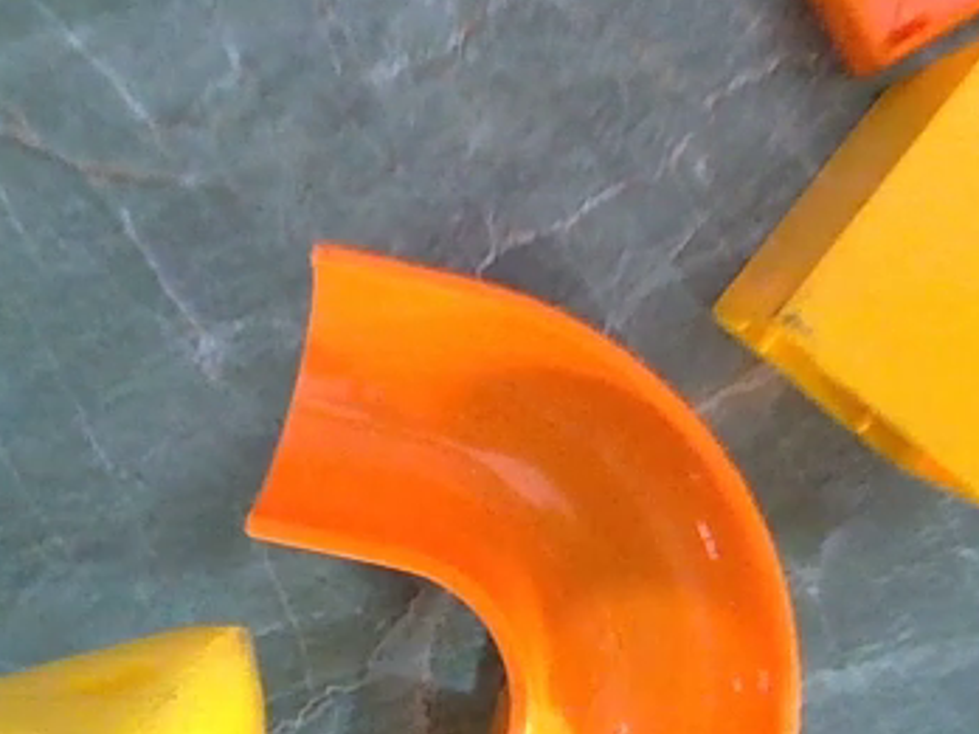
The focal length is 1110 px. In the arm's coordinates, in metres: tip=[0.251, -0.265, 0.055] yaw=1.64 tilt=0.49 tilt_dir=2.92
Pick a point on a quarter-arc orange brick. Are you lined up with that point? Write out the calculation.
Quarter-arc orange brick: pixel (555, 535)
Where the gripper would land: (570, 578)
Offset right in the image: about -0.002 m
Offset up in the image: about 0.005 m
Image right, in the arm's axes = (cos(yaw), sin(yaw)) = (cos(1.64), sin(1.64)) = (-0.069, 0.998)
Image up, in the arm's axes = (-sin(yaw), cos(yaw)) = (-0.998, -0.069)
Move = offset right * image right + offset up * image up = -0.002 * (-0.069, 0.998) + 0.005 * (-0.998, -0.069) = (-0.005, -0.002) m
Goal = tip + move = (0.251, -0.265) + (-0.005, -0.002) = (0.246, -0.267) m
Length of the move = sqrt((-0.005)^2 + (-0.002)^2) = 0.005 m
Lined up (within 0.02 m)? 0.005 < 0.02, so yes
